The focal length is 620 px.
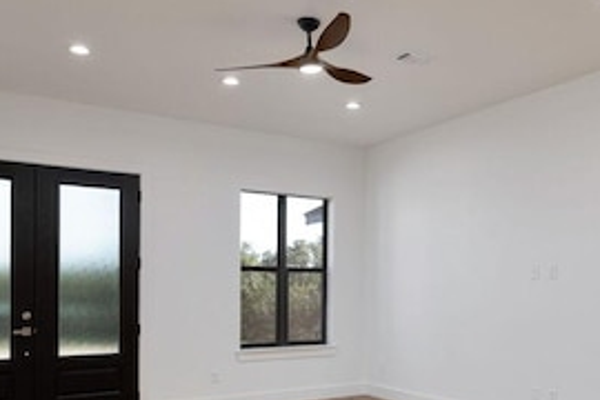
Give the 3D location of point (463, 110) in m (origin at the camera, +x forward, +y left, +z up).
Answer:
(6.16, -1.64, 0.86)

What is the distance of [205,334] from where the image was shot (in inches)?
259

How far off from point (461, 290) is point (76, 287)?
12.3ft

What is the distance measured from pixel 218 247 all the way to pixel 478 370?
3.02 meters

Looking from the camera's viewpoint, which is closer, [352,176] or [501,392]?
[501,392]

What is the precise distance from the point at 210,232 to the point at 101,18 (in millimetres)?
2819

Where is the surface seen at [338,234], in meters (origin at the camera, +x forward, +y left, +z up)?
(7.54, -0.50, -0.45)

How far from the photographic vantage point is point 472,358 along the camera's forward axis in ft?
19.2

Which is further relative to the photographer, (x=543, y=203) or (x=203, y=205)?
(x=203, y=205)

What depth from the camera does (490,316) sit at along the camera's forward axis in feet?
18.7

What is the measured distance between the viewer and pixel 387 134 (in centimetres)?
720

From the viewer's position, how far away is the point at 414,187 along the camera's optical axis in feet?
22.8

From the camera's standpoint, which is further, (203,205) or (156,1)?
(203,205)

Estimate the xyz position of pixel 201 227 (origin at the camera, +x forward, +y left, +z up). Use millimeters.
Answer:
(6724, 1011, -333)

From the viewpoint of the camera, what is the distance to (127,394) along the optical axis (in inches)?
240

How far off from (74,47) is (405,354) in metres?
4.41

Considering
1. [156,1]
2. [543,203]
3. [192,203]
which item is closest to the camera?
[156,1]

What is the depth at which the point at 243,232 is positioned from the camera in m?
7.09

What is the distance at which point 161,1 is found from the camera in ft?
13.4

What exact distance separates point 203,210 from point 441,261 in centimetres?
258

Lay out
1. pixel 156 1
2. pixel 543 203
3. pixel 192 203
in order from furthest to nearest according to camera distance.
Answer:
pixel 192 203, pixel 543 203, pixel 156 1

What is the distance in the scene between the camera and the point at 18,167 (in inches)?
236

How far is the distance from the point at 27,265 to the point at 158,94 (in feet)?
6.36
